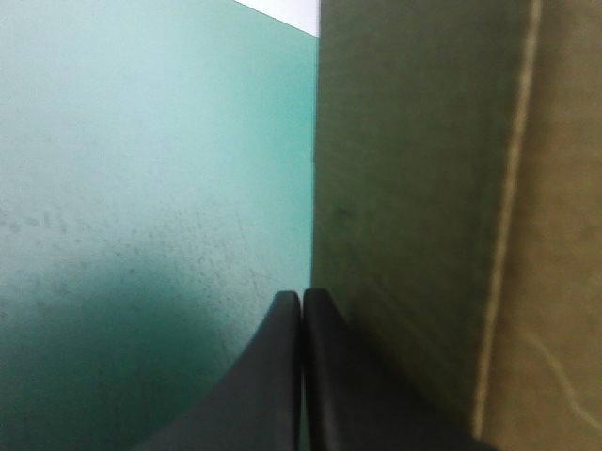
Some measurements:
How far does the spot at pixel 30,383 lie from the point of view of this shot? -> about 9.8 inches
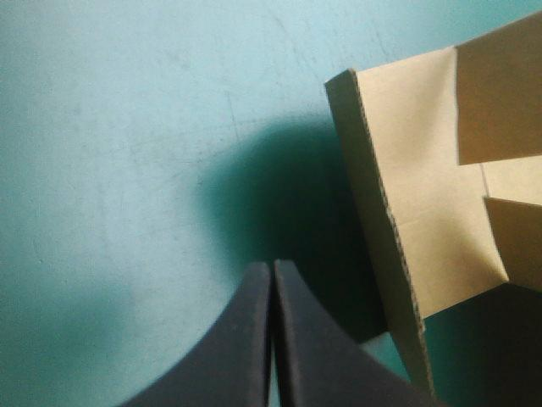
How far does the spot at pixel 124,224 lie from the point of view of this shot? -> about 9.1 inches
